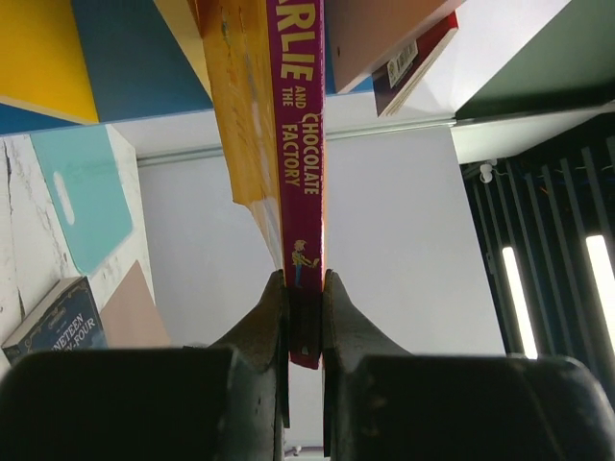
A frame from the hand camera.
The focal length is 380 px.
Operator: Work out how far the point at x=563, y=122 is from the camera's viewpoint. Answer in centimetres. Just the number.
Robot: 193.2
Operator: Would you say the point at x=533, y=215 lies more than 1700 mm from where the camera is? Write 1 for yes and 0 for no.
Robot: 1
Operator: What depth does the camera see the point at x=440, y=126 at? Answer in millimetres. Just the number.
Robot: 1178
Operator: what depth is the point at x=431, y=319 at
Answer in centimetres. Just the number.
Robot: 109.2
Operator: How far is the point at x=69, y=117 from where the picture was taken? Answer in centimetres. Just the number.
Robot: 33.2
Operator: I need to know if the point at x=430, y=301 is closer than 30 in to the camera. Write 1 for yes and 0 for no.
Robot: 0
